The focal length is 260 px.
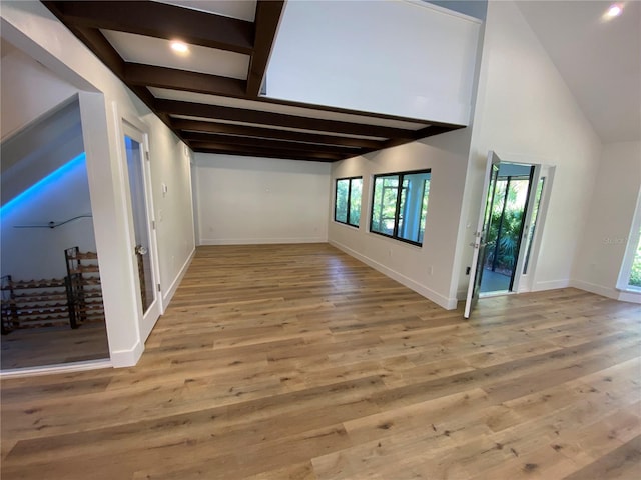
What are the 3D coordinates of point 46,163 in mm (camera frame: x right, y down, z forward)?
(-2907, -813, 2732)

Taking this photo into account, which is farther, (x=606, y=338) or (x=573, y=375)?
(x=606, y=338)

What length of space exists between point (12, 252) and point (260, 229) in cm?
454

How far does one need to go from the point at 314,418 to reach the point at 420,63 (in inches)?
137

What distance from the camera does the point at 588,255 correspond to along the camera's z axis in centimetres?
434

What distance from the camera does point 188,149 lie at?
554cm

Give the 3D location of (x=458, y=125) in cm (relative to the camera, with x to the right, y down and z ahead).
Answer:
(166, -138, 311)

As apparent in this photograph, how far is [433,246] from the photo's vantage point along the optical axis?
367cm

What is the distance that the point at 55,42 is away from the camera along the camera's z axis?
54.5 inches

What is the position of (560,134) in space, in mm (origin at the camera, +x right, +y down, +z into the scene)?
(3492, -1538, 3748)

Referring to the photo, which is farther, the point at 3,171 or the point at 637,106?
the point at 637,106

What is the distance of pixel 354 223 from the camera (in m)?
6.23

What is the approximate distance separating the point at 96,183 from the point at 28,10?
38.6 inches

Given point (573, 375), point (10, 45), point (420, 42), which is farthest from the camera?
point (420, 42)

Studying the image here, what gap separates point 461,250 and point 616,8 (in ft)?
9.42

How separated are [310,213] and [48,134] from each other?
5.57m

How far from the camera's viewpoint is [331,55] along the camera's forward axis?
250 centimetres

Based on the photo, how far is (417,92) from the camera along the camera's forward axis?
113 inches

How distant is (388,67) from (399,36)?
0.30 metres

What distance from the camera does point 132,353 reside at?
7.14ft

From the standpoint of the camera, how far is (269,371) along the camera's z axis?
216cm

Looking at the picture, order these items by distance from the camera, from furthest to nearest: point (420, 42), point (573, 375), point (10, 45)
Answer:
point (420, 42) → point (573, 375) → point (10, 45)

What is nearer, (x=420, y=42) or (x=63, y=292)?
(x=420, y=42)
